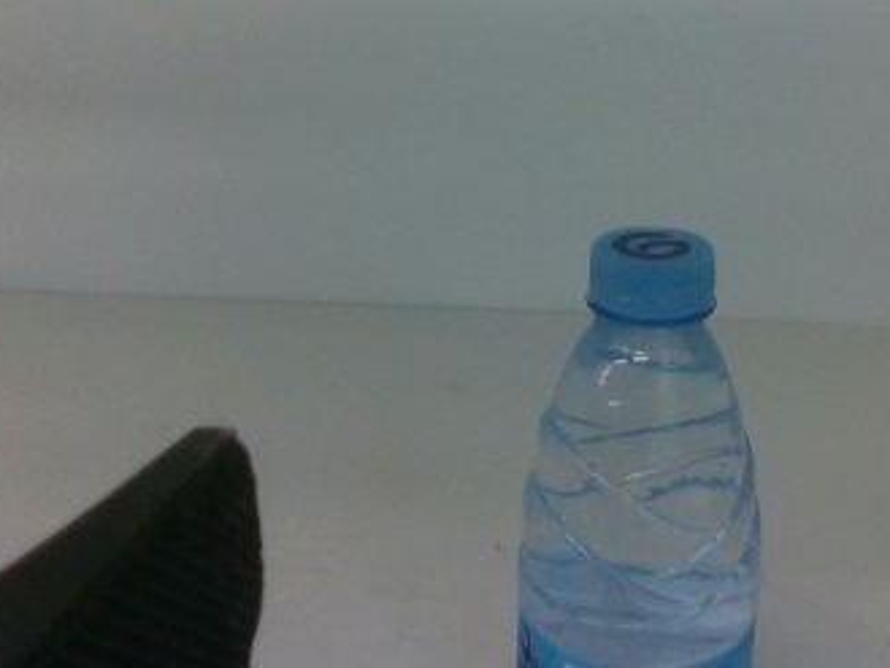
Suppose the arm on whichever side of the frame is closer handles the bottle at (639, 496). Is that the left-side arm? No.
If detections are sorted by top-left-origin y in ascending order, which comes first, the blue cap at (653, 263) or the bottle at (639, 496)? The blue cap.
If the camera had to dodge the bottle at (639, 496), which way should it dodge, left or right? Left.
Cropping in from just one edge, from which edge, bottom or top, would the blue cap at (653, 263) survive longer than the bottle at (639, 496)? Bottom.
